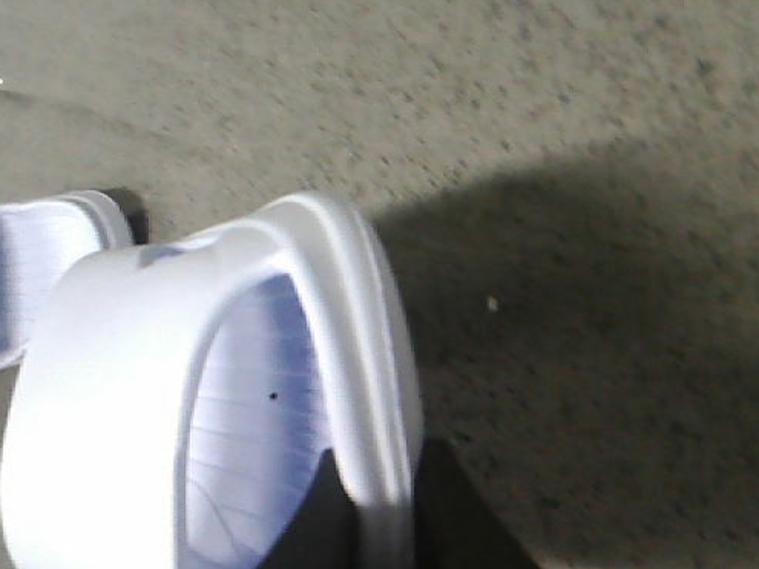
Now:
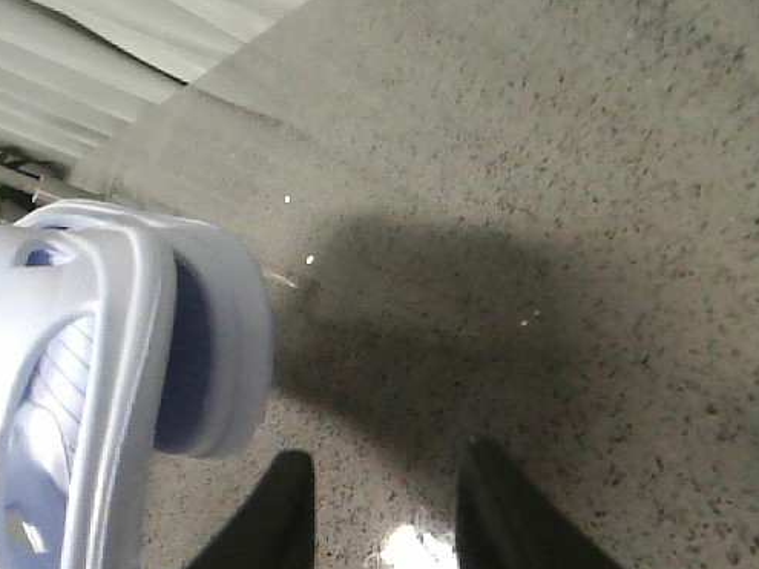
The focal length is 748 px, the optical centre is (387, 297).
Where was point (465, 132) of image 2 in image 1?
out of view
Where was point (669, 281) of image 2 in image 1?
[370, 29]
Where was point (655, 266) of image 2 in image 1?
[358, 23]
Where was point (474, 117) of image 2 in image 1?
out of view
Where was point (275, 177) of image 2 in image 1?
[38, 111]
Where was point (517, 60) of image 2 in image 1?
out of view
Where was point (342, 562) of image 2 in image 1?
hidden
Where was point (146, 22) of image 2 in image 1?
out of view
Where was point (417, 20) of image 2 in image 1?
out of view
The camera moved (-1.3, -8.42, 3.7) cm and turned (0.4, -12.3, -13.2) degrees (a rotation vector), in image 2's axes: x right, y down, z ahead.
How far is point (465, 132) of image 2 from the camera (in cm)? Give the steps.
Match in image 1: out of view, so can't triangulate
Depth by eye ≈ 36.2 cm
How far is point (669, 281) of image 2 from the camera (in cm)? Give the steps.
Match in image 1: (370, 29)
Lens distortion: small
Without the rotation = (370, 29) rotated by (-0.4, 12.3, 13.2) degrees = (594, 50)
Parallax in y = 50 - 281 = -231 px
Pixels from centre = 50 - 297 = -247 px
Depth = (focal length * move down - pixels from centre * move ahead) / parallax = (748 * (-8.42) - (-247) * 3.7) / (-231) = (-6298.16 - (-913.9)) / (-231) = -5384.26 / (-231) = 23.3 cm
